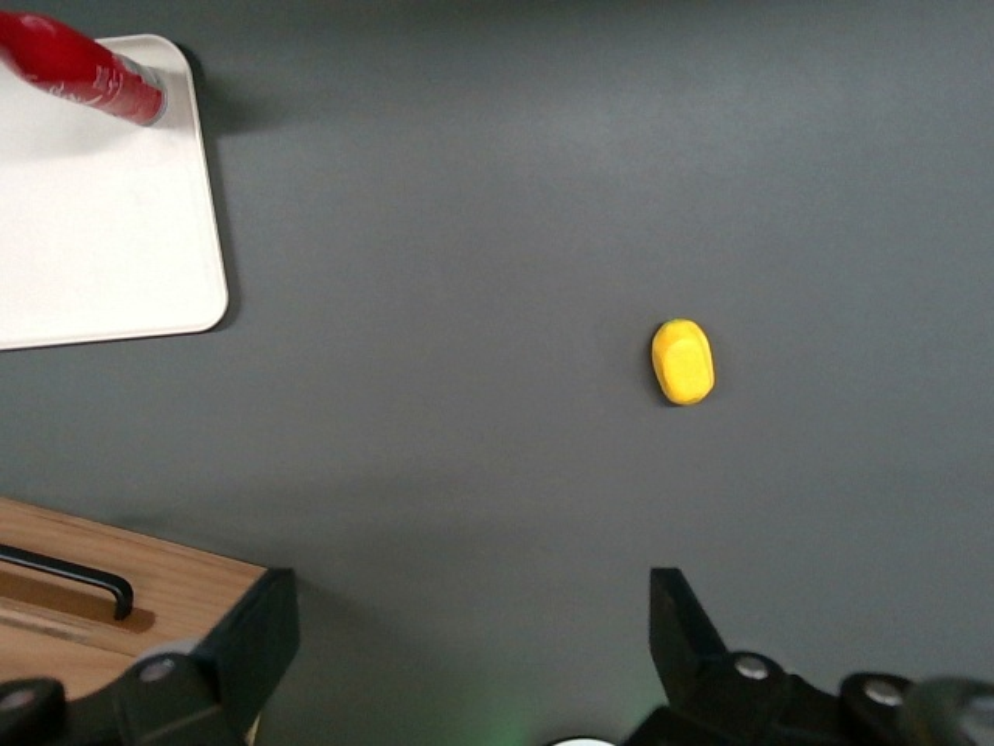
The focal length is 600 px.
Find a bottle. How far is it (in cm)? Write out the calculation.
Position in the image: (83, 70)
Opposite edges: (63, 97), (92, 40)
Size in the image = √((92 - 63)² + (97 - 40)²) = 64 px
True size ≈ 4.6 cm
Distance = focal length × true size / size in the image = 600 × 4.6 / 64 = 43.1 cm
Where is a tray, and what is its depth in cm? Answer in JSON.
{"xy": [111, 233], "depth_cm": 57.1}
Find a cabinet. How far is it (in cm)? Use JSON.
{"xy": [111, 583], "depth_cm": 49.7}
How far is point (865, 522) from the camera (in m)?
0.612
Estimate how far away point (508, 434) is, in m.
0.600
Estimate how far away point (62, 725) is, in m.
0.092
